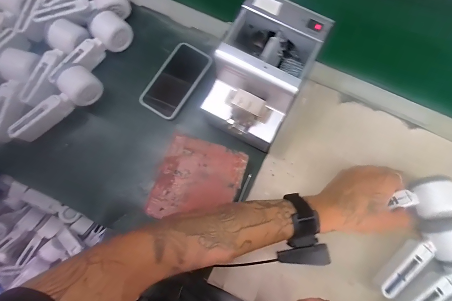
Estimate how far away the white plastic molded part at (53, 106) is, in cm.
44.8
